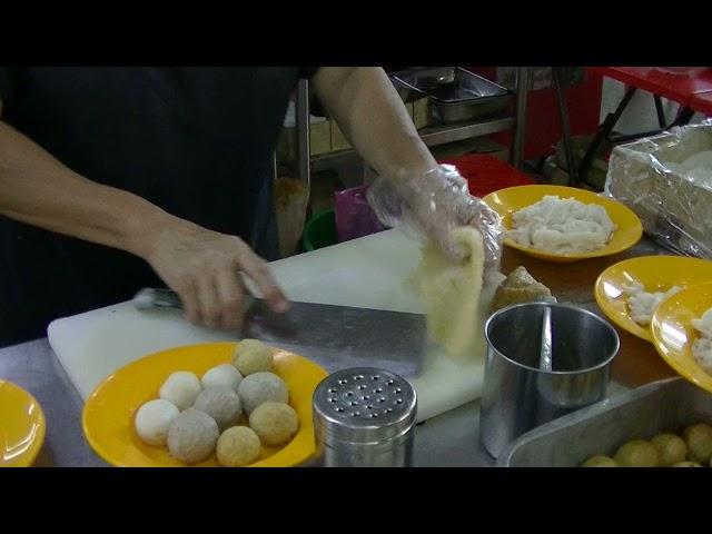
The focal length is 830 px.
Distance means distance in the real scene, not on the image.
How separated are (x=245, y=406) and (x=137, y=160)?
50cm

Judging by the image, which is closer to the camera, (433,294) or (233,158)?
(433,294)

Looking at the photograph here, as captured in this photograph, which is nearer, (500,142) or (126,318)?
(126,318)

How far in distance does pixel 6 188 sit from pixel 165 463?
0.45 meters

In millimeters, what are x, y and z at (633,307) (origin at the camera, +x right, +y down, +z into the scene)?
(359, 53, 1072)

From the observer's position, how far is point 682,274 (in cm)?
117

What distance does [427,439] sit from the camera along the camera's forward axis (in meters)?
0.91

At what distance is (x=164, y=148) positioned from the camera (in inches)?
48.4

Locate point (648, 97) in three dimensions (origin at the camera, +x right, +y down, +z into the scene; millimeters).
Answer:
(1199, -697, 3402)

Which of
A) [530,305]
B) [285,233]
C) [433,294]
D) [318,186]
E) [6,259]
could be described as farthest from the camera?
[318,186]

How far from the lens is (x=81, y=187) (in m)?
1.06

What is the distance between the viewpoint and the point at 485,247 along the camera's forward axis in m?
1.11

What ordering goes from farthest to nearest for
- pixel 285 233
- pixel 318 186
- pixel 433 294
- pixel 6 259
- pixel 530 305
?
1. pixel 318 186
2. pixel 285 233
3. pixel 6 259
4. pixel 433 294
5. pixel 530 305

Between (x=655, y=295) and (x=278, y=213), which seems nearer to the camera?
(x=655, y=295)

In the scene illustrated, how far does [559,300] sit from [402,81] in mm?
1449

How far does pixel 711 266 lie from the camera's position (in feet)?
3.84

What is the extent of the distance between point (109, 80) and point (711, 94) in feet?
4.92

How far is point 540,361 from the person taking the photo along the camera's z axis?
0.88 m

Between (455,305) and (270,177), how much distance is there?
2.00 ft

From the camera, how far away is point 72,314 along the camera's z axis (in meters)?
1.31

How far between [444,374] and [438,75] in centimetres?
177

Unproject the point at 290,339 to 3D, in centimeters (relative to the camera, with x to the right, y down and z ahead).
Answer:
(-8, 9, 104)

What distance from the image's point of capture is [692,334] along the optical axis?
0.99 meters
